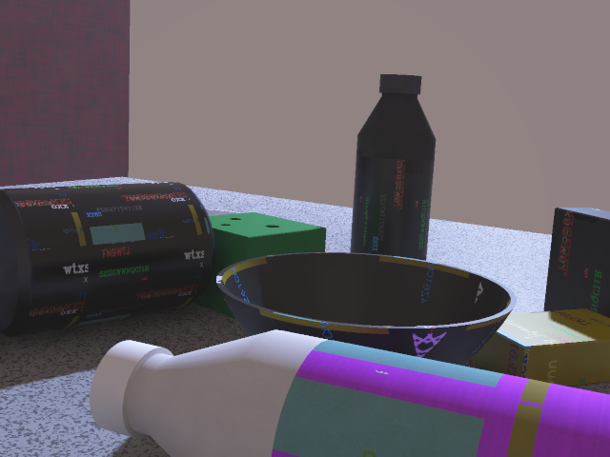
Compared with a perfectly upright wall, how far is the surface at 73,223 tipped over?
38 degrees

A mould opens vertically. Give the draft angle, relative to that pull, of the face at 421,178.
0 degrees

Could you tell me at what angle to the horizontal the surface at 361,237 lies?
90 degrees

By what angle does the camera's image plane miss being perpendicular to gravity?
80 degrees

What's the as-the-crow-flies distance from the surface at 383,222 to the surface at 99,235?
22.7 centimeters

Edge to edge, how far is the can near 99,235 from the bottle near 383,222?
15.2 centimeters

